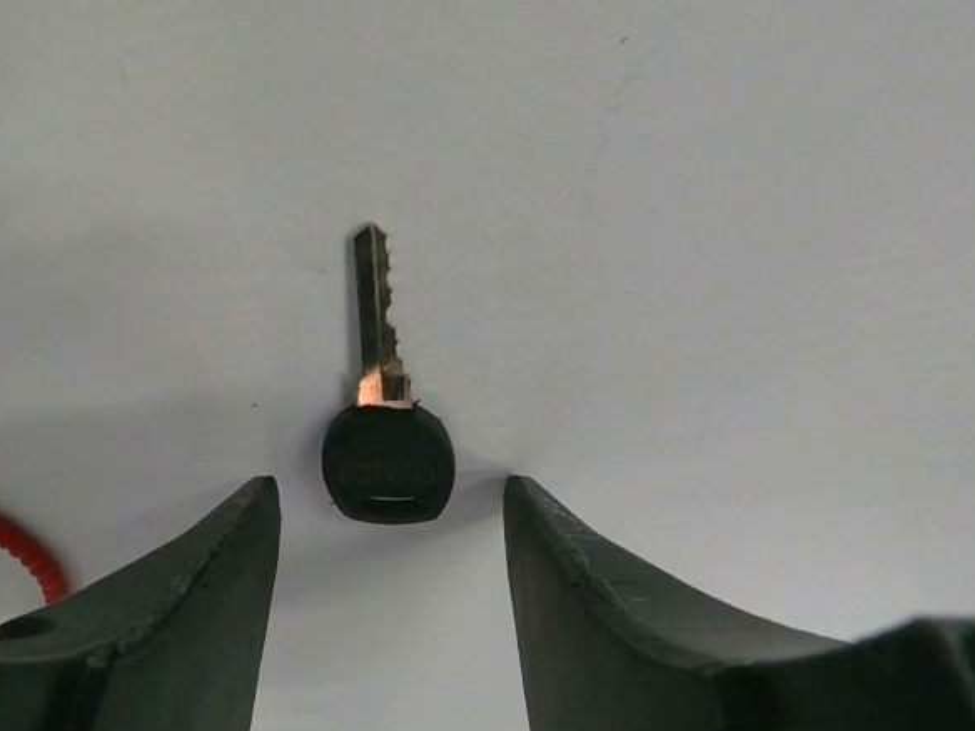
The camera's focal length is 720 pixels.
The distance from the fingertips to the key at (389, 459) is 0.9 cm.
